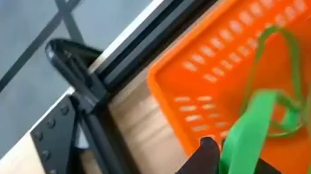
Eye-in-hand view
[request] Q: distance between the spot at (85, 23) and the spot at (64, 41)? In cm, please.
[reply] roughly 136.6 cm
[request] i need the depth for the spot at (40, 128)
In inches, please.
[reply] 10.6 in.
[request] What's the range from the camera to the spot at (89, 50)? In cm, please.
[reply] 28.5 cm or so.
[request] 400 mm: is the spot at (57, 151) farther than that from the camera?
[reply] No.
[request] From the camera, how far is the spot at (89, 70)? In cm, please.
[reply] It's about 24.7 cm away.
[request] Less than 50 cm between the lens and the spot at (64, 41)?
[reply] Yes.
